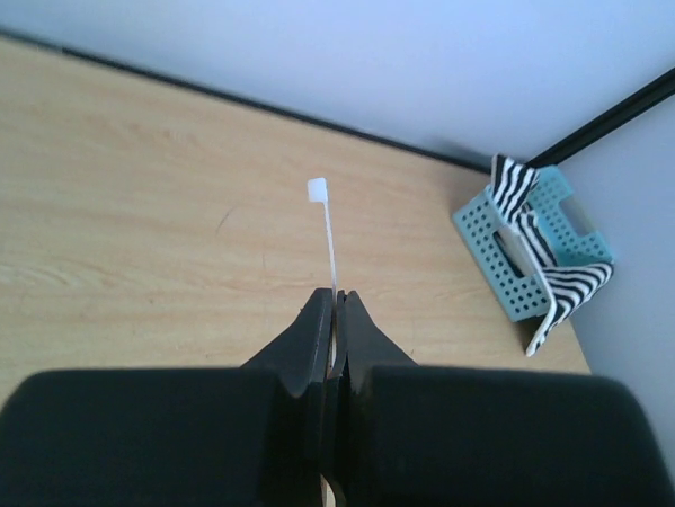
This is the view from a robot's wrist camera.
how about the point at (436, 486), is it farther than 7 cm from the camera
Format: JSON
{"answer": false}
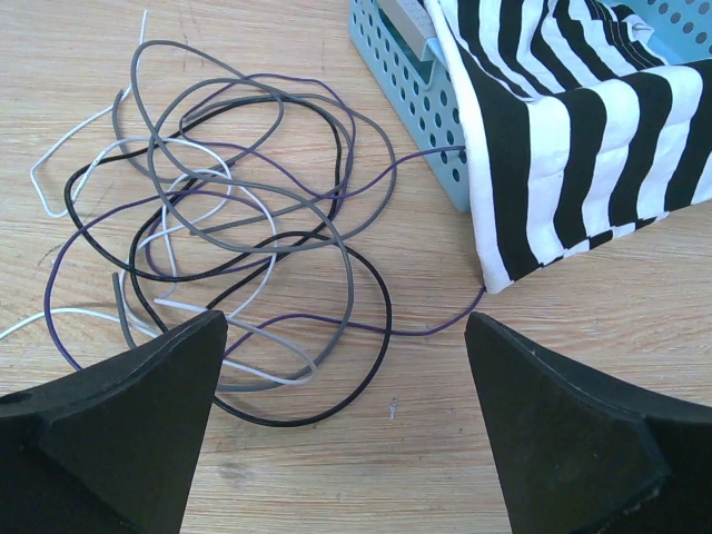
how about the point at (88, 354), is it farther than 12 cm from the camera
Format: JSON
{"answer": true}
